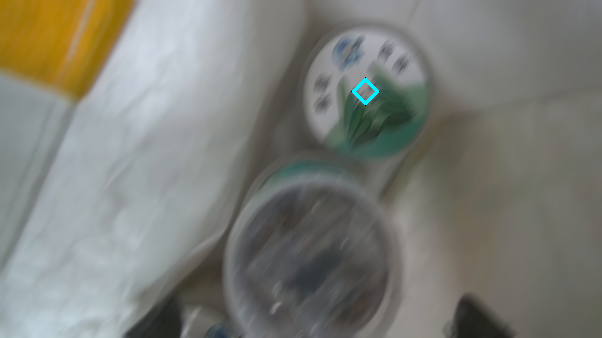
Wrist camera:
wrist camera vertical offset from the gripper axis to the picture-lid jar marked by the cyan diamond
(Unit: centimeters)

4 up

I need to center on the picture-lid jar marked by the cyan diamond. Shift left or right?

right

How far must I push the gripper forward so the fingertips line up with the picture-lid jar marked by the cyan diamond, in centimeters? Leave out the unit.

11

